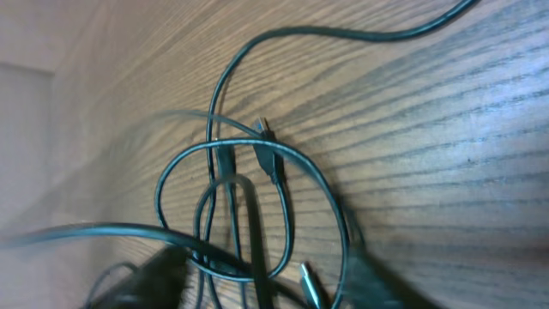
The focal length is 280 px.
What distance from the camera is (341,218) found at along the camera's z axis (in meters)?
0.153

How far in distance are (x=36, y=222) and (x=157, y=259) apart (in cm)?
92.5

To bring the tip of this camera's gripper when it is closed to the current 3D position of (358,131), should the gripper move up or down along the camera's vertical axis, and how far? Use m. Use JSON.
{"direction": "up", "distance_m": 0.046}

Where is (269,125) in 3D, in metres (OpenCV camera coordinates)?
(-0.002, -0.019, 0.194)

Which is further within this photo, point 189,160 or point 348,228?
point 189,160

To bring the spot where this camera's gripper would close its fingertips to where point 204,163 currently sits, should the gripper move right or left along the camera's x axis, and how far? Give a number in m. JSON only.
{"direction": "left", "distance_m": 0.060}

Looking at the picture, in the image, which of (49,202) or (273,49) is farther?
(49,202)

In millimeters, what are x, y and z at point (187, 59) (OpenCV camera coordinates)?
(-83, -92, 272)

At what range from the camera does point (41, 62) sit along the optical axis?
681 millimetres

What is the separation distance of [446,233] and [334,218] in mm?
56

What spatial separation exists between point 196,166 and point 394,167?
0.178 meters

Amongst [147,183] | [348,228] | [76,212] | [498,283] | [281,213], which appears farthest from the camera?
[76,212]

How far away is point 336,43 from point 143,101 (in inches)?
10.63

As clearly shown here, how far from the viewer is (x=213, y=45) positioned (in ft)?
0.793

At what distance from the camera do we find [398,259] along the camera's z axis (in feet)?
0.440

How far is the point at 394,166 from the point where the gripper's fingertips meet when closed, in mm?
78

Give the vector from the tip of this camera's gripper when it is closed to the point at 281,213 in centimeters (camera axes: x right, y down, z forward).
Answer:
(0.7, 0.5, 9.1)

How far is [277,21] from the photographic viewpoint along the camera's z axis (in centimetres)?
18.9

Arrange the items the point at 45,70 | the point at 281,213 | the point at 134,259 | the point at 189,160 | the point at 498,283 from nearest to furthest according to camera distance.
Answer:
1. the point at 498,283
2. the point at 281,213
3. the point at 189,160
4. the point at 134,259
5. the point at 45,70

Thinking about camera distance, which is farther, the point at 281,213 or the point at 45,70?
the point at 45,70

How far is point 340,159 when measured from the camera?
156mm

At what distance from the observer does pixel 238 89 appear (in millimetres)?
218

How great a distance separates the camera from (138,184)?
1.157 ft

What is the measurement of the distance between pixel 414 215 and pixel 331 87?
8.0 centimetres

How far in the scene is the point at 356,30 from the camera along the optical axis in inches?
5.86

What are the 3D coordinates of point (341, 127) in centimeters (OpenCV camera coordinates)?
(3.9, -1.4, 15.5)
